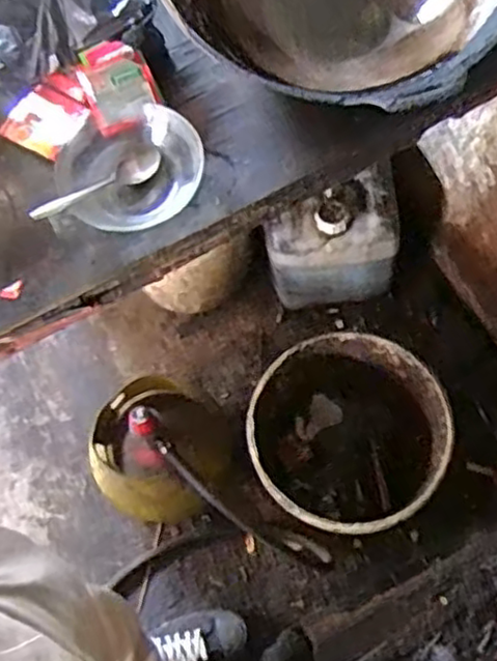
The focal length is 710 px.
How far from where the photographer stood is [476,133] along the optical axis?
115.5 cm

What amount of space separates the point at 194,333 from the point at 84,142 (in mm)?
735

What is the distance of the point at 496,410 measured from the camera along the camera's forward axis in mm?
1447

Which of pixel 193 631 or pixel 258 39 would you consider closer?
pixel 258 39

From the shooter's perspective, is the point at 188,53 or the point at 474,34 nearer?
the point at 474,34

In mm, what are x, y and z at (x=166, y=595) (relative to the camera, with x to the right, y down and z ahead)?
(-154, 500, 1362)

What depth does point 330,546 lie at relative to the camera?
1.340 metres

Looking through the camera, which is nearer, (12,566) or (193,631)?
(12,566)

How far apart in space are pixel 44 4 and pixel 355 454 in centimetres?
93.2

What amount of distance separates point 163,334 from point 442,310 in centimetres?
59.6

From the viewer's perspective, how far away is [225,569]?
53.76 inches

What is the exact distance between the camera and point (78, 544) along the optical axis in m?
1.384

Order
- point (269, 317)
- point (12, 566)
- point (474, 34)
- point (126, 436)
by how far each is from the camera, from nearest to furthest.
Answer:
1. point (12, 566)
2. point (474, 34)
3. point (126, 436)
4. point (269, 317)

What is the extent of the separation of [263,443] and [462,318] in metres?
0.497

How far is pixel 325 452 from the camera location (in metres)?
1.390

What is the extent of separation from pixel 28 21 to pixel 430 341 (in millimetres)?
1020

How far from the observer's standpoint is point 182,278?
1.365 m

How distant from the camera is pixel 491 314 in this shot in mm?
1410

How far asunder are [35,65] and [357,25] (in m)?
0.387

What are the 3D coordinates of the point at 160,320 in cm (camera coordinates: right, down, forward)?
(-19.0, -2.2, 155.5)

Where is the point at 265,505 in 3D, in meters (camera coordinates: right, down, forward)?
(0.032, 0.331, 1.356)

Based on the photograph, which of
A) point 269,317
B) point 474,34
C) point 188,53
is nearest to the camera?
point 474,34

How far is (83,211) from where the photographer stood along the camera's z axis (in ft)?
2.604
